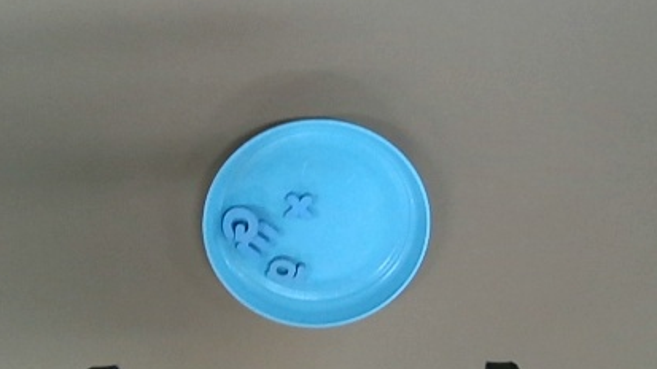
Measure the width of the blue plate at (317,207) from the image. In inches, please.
7.6 in
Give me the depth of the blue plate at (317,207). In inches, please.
21.5 in
